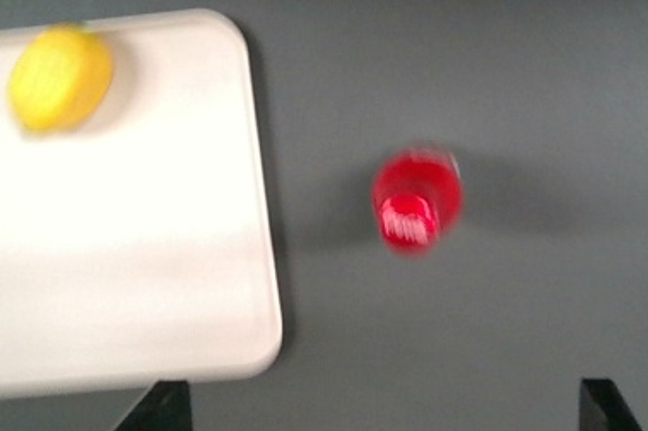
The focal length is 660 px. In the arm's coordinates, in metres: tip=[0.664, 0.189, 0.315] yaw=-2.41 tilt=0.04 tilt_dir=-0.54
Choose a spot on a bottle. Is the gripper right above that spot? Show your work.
Bottle: at (409, 197)
Spot straight below the gripper: (406, 243)
Offset right in the image ≈ 0.002 m
Offset up in the image ≈ 0.023 m
Image right, in the arm's axes = (cos(yaw), sin(yaw)) = (cos(-2.41), sin(-2.41)) = (-0.744, -0.668)
Image up, in the arm's axes = (-sin(yaw), cos(yaw)) = (0.668, -0.744)
Move = offset right × image right + offset up × image up = 0.002 × (-0.744, -0.668) + 0.023 × (0.668, -0.744) = (0.014, -0.018) m
New position = tip + move = (0.664, 0.189) + (0.014, -0.018) = (0.678, 0.171) m
Length of the move = √(0.014² + (-0.018)²) = 0.023 m
Lined up (within 0.02 m)? 0.023 ≥ 0.02, so no
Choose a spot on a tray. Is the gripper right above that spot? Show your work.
Tray: at (94, 257)
Spot straight below the gripper: (406, 243)
Offset right in the image ≈ -0.232 m
Offset up in the image ≈ -0.037 m
Image right, in the arm's axes = (cos(yaw), sin(yaw)) = (cos(-2.41), sin(-2.41)) = (-0.744, -0.668)
Image up, in the arm's axes = (-sin(yaw), cos(yaw)) = (0.668, -0.744)
Move = offset right × image right + offset up × image up = -0.232 × (-0.744, -0.668) + (-0.037) × (0.668, -0.744) = (0.148, 0.183) m
New position = tip + move = (0.664, 0.189) + (0.148, 0.183) = (0.812, 0.372) m
Length of the move = √(0.148² + 0.183²) = 0.235 m
Lined up (within 0.02 m)? 0.235 ≥ 0.02, so no
